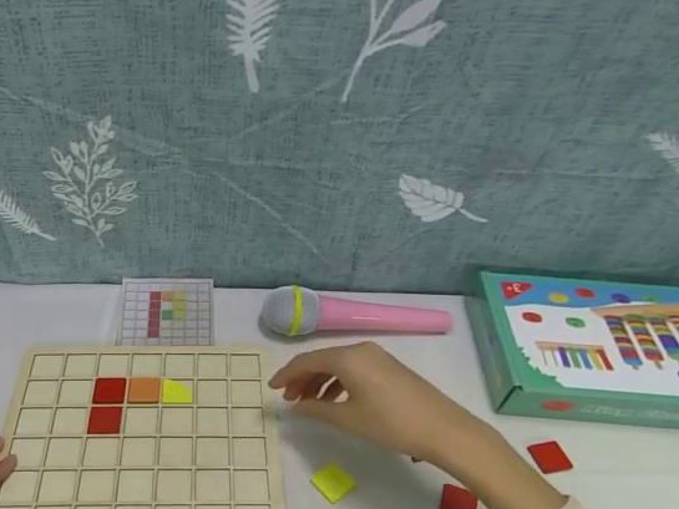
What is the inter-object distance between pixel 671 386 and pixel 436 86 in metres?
0.33

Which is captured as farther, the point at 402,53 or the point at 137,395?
the point at 137,395

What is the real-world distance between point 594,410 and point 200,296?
1.172ft

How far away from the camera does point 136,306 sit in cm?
57.3

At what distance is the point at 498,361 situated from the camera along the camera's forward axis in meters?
0.57

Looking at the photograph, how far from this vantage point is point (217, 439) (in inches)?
19.26

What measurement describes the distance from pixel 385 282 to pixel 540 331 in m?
0.15

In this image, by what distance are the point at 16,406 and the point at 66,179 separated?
0.21 meters

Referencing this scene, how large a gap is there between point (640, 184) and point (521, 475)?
329mm

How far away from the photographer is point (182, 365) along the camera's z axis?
1.746 feet

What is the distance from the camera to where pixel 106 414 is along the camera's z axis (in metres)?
0.48

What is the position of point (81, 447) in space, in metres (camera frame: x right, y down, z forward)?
(-0.201, 0.169, 0.458)

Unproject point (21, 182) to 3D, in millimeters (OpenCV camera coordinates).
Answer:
(-264, -67, 474)

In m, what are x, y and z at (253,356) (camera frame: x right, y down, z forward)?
(-0.079, 0.103, 0.556)

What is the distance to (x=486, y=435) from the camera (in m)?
0.41

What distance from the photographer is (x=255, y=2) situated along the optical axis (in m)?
0.41

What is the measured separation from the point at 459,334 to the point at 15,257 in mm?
432

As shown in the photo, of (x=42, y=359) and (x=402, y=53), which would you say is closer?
(x=402, y=53)

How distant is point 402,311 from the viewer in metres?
0.60

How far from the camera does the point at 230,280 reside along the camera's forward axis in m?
0.63
